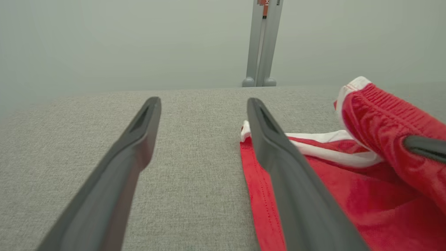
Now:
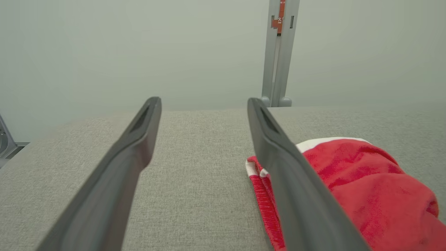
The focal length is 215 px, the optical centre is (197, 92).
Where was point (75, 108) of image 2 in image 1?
[48, 90]
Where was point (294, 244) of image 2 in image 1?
on the gripper
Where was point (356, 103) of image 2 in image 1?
[339, 85]
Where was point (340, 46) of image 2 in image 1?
[327, 26]
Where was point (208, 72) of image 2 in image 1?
[190, 52]
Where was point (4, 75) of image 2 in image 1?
out of view
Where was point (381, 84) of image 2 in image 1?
[364, 67]
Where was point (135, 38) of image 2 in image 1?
[112, 13]
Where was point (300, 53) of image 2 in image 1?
[286, 32]
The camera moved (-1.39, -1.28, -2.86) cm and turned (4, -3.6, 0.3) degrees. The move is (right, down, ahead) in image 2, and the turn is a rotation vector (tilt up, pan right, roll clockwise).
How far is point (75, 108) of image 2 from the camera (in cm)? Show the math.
Match in image 1: (48, 90)
Lens distortion: small
Without the rotation = (48, 90) rotated by (-4, 3.6, -0.3) degrees = (67, 106)
Disparity in x = 67 - 75 = -8 px, too small to triangulate
Depth ≈ 76.8 cm
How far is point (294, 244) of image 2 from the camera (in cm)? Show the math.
Match in image 1: it moves with the camera, so can't triangulate
Depth ≈ 6.0 cm
